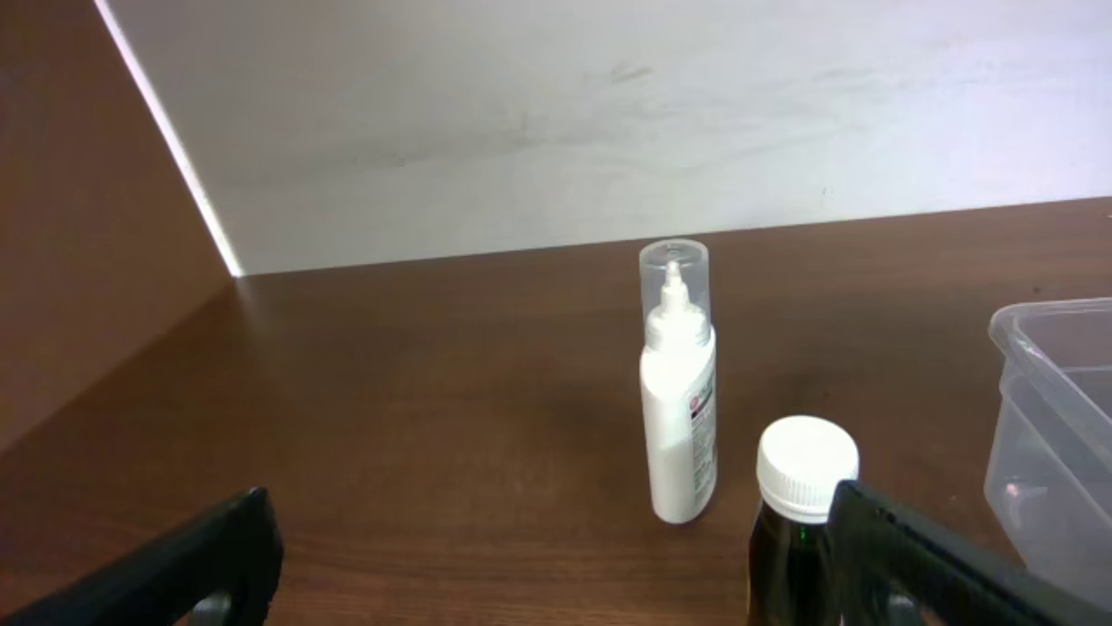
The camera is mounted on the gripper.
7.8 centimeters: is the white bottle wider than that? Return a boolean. False
